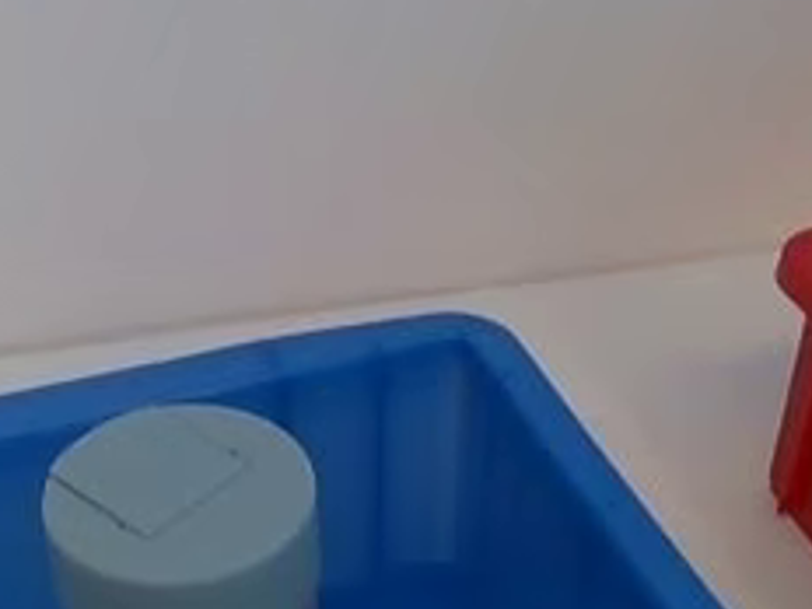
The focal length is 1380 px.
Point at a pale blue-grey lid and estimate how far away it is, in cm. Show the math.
Location: (180, 509)
Edges: (47, 535), (316, 535)
Apparent span = 316 - 47 = 269 px
Physical span: about 4.5 cm
Distance = focal length * physical span / apparent span = 1380 * 4.5 / 269 = 23.1 cm
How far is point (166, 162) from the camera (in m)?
0.377
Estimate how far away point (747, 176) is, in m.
0.423
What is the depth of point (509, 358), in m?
0.283
